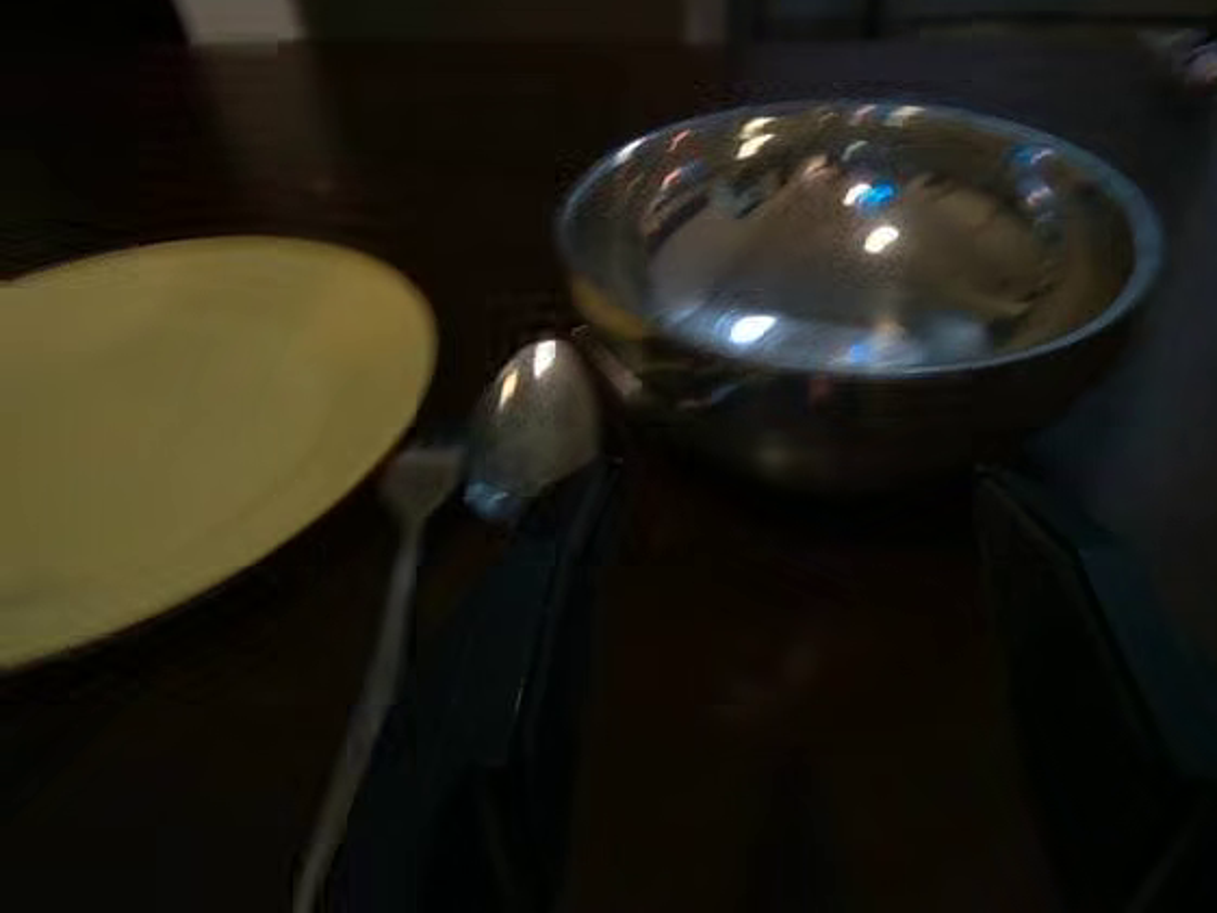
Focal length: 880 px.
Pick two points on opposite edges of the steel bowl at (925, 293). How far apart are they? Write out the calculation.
Actual span: about 13.2 cm
Opposite edges: (575, 301), (1149, 288)
Apparent span = sqrt((1149 - 575)^2 + (301 - 288)^2) = 574 px
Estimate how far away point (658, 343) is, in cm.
19.5
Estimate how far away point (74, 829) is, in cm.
17.1
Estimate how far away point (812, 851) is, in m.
0.159
